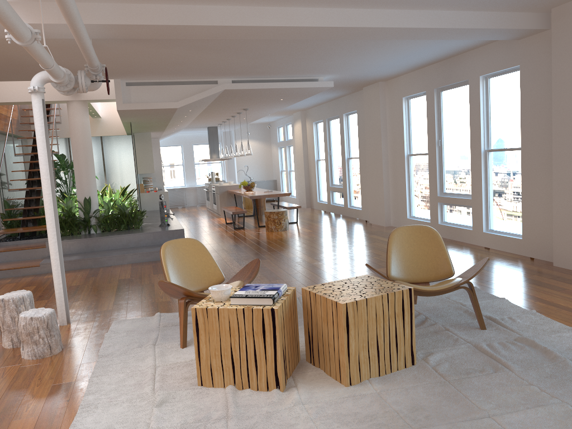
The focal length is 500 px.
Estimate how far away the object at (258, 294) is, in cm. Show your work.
Opposite edges: (232, 294), (283, 294)
Real size ≈ 32.3 cm
Size in pixels = 283 − 232 = 51 px
Depth = focal length × real size / size in pixels = 500 × 32.3 / 51 = 316.7 cm
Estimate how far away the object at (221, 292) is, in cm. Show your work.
Opposite edges: (208, 290), (230, 290)
Real size ≈ 14.4 cm
Size in pixels = 230 − 208 = 22 px
Depth = focal length × real size / size in pixels = 500 × 14.4 / 22 = 327.3 cm
